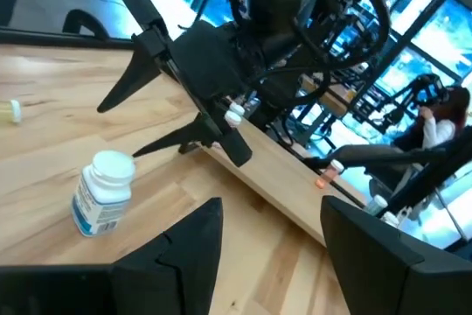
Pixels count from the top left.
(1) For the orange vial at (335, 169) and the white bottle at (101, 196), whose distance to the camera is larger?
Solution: The orange vial
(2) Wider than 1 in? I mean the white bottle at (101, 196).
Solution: Yep
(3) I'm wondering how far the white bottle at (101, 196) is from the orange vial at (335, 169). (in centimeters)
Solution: 42.4 cm
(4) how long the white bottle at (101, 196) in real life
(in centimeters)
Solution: 9.1 cm
